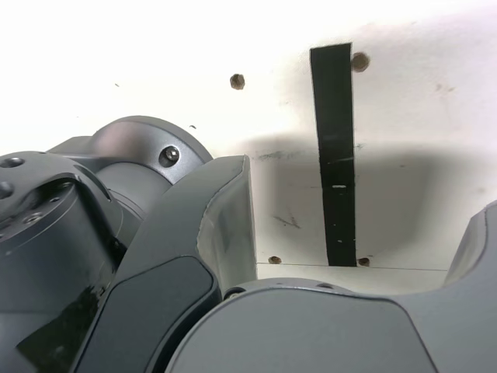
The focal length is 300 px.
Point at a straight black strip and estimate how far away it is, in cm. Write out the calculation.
Position in the image: (335, 155)
Edges: (319, 155), (353, 154)
Size in pixels = sqrt((353 - 319)^2 + (155 - 154)^2) = 34 px
Actual size ≈ 1.9 cm
Depth = focal length * actual size / size in pixels = 300 * 1.9 / 34 = 16.8 cm
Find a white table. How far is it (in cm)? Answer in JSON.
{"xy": [154, 47], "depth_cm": 16.9}
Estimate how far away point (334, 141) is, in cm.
17.4
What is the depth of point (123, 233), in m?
0.142
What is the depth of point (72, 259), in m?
0.115
